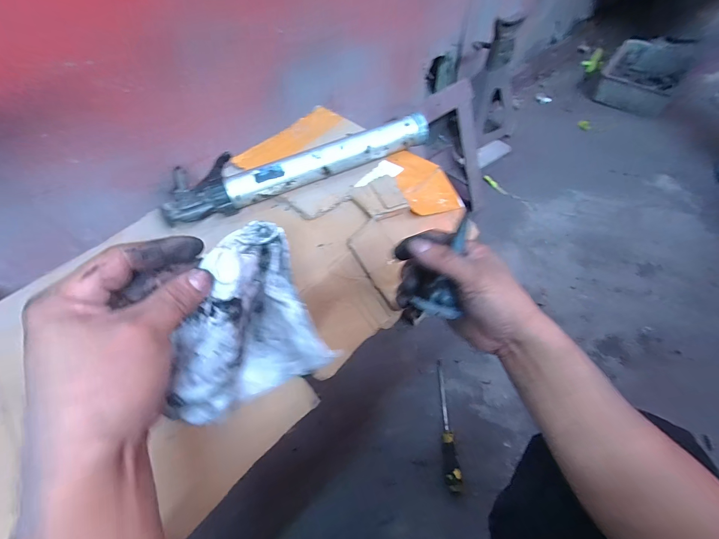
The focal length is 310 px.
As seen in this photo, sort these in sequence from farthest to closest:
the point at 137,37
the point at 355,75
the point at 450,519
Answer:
the point at 355,75
the point at 450,519
the point at 137,37

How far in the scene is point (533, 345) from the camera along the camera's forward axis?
0.252 meters

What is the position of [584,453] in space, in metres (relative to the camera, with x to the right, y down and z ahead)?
(0.186, 0.153, 0.259)

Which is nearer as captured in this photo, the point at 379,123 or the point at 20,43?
the point at 20,43

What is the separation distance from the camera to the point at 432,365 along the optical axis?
718 millimetres

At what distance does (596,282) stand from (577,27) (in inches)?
49.82

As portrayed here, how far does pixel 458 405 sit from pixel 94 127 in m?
0.855

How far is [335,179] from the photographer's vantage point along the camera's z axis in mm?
573

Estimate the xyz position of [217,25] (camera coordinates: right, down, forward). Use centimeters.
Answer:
(-25.0, -43.0, 54.9)

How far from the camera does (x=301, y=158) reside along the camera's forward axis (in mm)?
527

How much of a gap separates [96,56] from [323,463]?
81.7 cm

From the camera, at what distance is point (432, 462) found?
0.616 metres

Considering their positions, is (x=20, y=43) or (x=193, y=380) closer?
(x=193, y=380)

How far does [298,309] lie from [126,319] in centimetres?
14.3

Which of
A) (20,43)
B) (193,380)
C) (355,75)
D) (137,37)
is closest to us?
(193,380)

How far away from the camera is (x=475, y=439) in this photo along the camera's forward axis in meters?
0.637

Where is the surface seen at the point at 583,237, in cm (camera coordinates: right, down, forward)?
(61.7, -8.8, 86.0)

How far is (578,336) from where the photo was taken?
2.452 ft

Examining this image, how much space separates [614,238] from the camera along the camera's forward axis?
856 millimetres

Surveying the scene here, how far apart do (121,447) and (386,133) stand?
53.5 centimetres

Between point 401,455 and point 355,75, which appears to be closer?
point 401,455

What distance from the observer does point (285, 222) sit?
20.34 inches

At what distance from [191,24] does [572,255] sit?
3.259ft
